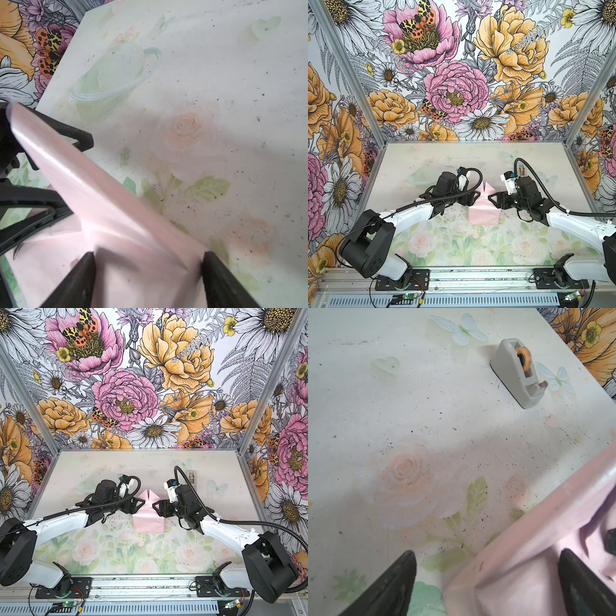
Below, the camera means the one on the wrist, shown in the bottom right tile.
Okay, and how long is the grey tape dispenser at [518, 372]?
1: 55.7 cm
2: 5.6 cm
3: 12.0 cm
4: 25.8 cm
3

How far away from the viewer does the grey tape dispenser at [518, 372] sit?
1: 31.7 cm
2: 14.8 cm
1

